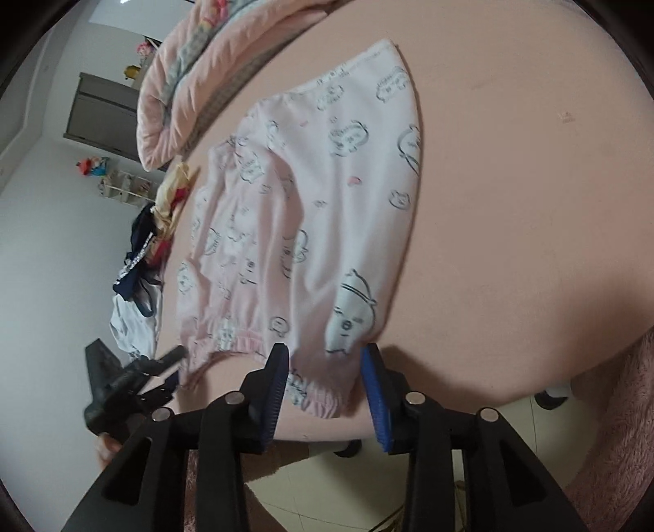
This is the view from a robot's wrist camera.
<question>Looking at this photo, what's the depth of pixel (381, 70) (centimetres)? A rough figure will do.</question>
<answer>Around 18 cm.</answer>
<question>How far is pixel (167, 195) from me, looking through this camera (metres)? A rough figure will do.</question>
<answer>Around 0.54 m.</answer>
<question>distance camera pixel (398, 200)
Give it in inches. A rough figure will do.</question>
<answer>Around 6 in.</answer>
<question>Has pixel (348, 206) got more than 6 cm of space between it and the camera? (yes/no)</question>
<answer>Yes.</answer>
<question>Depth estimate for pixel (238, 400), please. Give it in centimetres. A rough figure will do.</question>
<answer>Around 8 cm.</answer>
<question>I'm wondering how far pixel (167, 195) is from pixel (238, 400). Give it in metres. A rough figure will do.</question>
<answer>Around 0.66 m.</answer>
